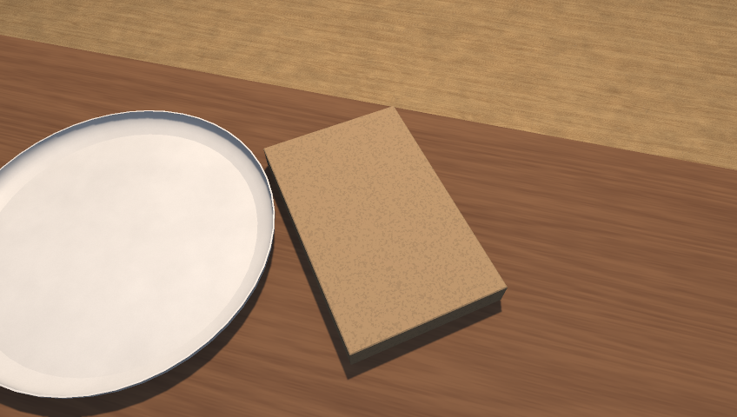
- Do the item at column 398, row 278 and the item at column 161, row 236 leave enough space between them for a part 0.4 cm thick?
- Yes
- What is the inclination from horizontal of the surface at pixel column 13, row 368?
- About 22°
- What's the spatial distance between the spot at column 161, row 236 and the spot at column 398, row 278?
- About 19.9 cm
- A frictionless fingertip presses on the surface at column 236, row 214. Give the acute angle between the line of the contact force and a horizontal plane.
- About 90°
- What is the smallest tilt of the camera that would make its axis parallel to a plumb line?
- About 32°
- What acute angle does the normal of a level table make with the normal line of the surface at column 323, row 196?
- About 0°
